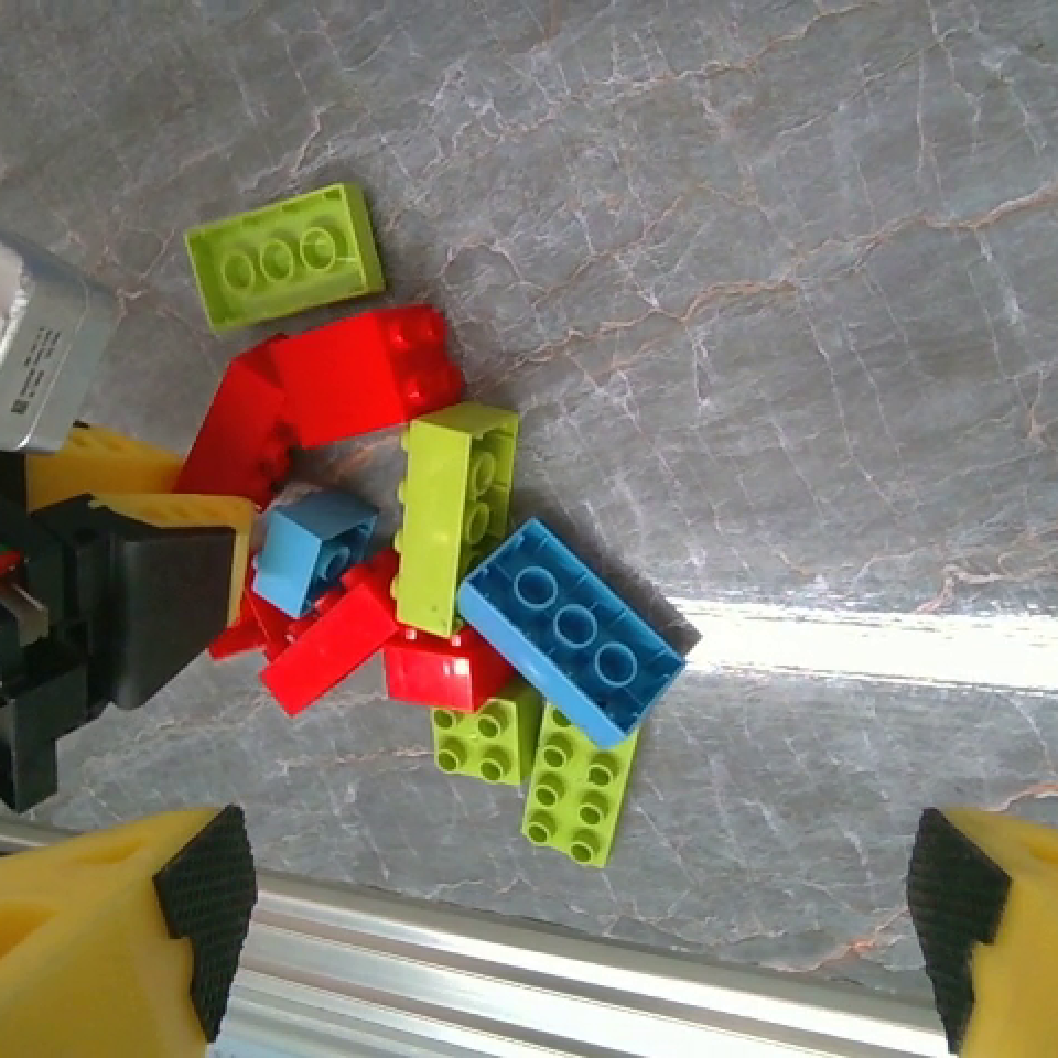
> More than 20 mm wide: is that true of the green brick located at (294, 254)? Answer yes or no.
yes
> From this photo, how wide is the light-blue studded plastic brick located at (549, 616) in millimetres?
35 mm
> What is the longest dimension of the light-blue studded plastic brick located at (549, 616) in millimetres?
64 mm
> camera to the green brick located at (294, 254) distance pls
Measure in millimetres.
261 mm
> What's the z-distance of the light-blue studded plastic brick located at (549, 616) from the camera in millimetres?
254 mm
